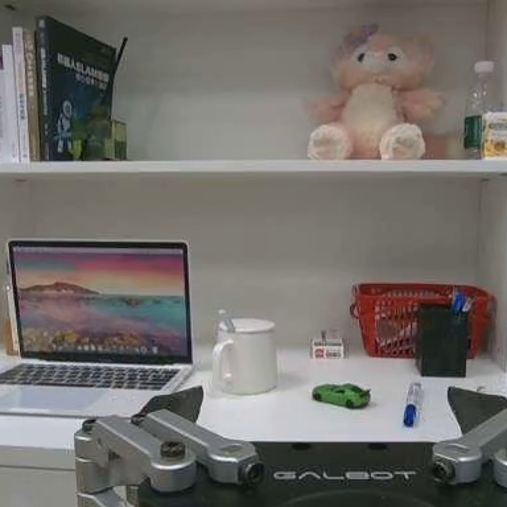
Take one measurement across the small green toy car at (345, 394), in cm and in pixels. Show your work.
True size ≈ 8.0 cm
Opposite edges: (315, 387), (369, 401)
Apparent size = √((369 - 315)² + (401 - 387)²) = 56 px
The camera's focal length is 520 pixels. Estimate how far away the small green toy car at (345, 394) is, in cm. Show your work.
Depth = focal length · true size / apparent size = 520 · 8.0 / 56 = 74.3 cm
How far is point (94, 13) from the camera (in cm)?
105.8
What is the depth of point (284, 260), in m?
1.099
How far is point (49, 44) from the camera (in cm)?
90.6
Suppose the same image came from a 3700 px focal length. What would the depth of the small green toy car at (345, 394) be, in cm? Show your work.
Depth = focal length · true size / apparent size = 3700 · 8.0 / 56 = 528.6 cm
